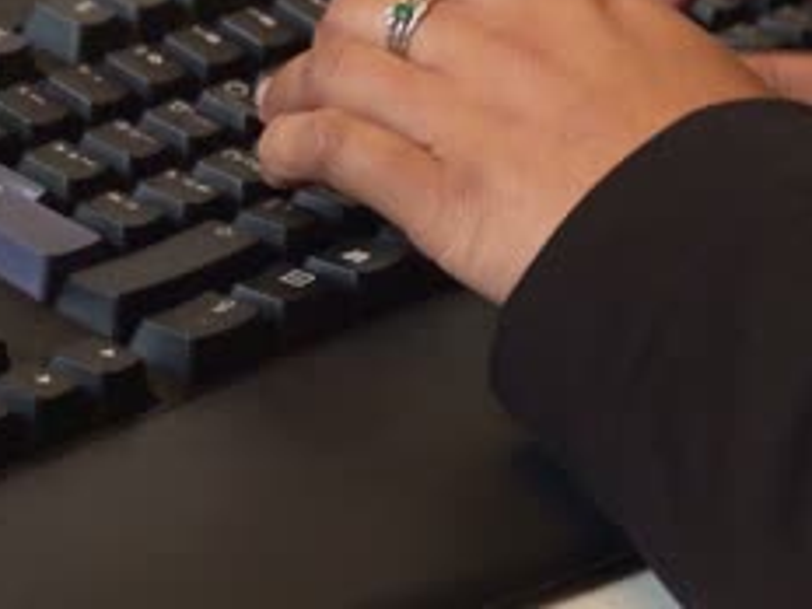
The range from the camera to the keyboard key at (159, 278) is 857 millimeters.
